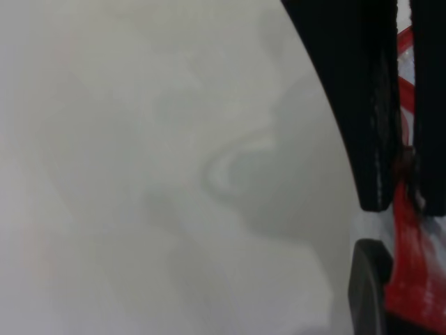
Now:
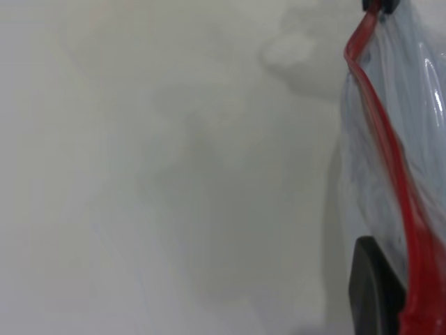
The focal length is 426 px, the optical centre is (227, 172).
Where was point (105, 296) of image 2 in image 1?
out of view
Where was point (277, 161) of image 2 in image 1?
[257, 227]
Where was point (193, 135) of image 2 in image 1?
[160, 189]
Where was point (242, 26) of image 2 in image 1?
[221, 61]
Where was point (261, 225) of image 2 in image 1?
[235, 310]
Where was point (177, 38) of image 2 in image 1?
[147, 73]
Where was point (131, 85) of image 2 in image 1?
[92, 127]
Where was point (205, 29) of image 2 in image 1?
[179, 64]
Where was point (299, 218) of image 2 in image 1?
[281, 303]
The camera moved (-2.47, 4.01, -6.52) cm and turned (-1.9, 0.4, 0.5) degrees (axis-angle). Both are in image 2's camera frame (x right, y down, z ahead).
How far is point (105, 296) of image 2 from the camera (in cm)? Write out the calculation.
Same point in image 1: out of view, so can't triangulate
Depth by eye ~ 36.9 cm
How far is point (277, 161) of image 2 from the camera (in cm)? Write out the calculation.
Same point in image 1: (257, 227)
Lens distortion: small
Without the rotation = (257, 227) rotated by (1.9, -0.4, -0.5) degrees = (254, 212)
Shift in y = 212 - 161 = 51 px
Pixels from centre = 212 - 172 = 40 px
Depth = (focal length * move down - pixels from centre * move ahead) / shift = (426 * 4.01 - 40 * (-6.52)) / 51 = (1708.26 - (-260.8)) / 51 = 1969.06 / 51 = 38.6 cm
